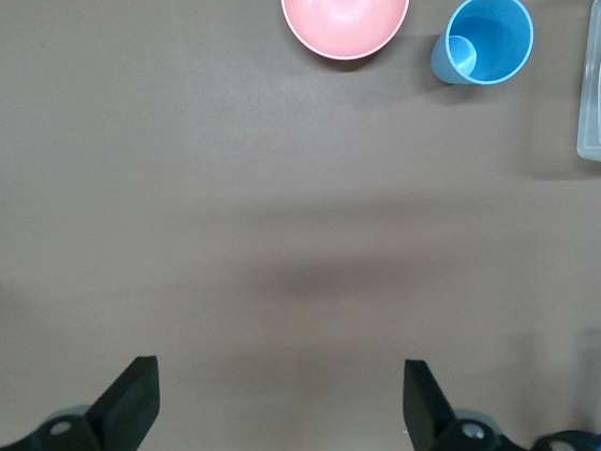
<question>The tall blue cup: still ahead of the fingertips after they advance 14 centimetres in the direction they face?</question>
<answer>Yes.</answer>
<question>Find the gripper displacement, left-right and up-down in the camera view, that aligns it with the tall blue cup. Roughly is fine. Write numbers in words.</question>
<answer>Twenty centimetres to the right, twenty-two centimetres up.</answer>
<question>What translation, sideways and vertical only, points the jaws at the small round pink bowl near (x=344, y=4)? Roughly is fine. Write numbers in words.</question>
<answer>Five centimetres to the right, twenty-six centimetres up.</answer>
